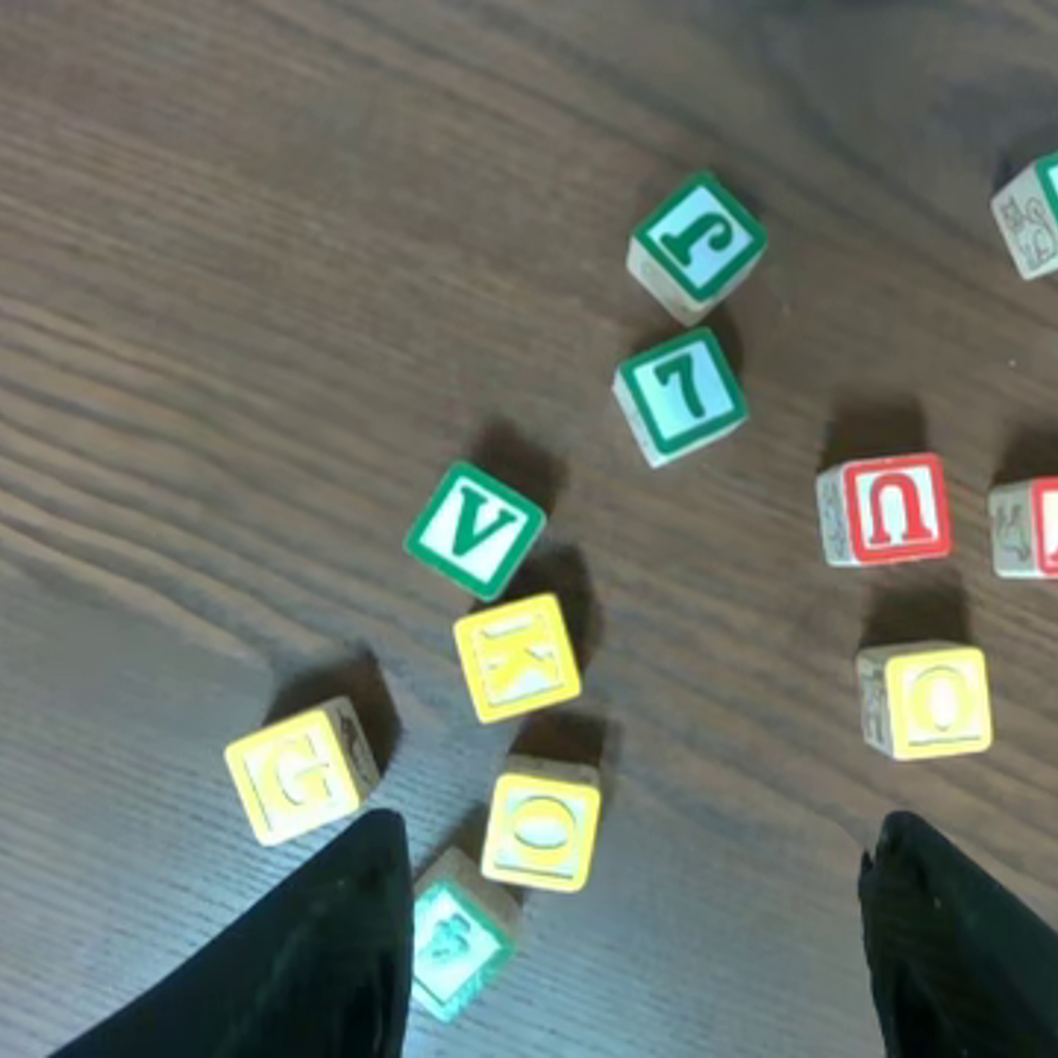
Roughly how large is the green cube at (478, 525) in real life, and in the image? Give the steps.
Physical span ≈ 3.0 cm
Opposite edges: (448, 575), (504, 485)
Apparent span = √((504 - 448)² + (575 - 485)²) = 106 px
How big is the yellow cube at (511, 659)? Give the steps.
Physical span ≈ 3.0 cm
Opposite edges: (466, 672), (568, 643)
Apparent span = √((568 - 466)² + (672 - 643)²) = 106 px
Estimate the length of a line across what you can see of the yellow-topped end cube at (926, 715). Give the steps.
Physical span ≈ 3.2 cm
Opposite edges: (919, 645), (931, 756)
Apparent span = √((931 - 919)² + (756 - 645)²) = 112 px
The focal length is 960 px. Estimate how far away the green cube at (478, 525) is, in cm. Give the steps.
Depth = focal length · physical span / apparent span = 960 · 3.0 / 106 = 27.2 cm
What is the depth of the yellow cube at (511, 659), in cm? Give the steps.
Depth = focal length · physical span / apparent span = 960 · 3.0 / 106 = 27.2 cm
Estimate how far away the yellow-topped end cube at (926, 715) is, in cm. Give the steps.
Depth = focal length · physical span / apparent span = 960 · 3.2 / 112 = 27.4 cm
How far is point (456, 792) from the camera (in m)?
0.297
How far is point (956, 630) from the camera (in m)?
0.310
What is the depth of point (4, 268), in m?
0.295
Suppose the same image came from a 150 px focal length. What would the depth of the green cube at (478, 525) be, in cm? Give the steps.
Depth = focal length · physical span / apparent span = 150 · 3.0 / 106 = 4.2 cm
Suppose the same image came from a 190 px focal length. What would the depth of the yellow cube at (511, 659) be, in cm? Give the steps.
Depth = focal length · physical span / apparent span = 190 · 3.0 / 106 = 5.4 cm
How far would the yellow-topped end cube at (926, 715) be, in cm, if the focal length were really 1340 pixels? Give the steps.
Depth = focal length · physical span / apparent span = 1340 · 3.2 / 112 = 38.3 cm
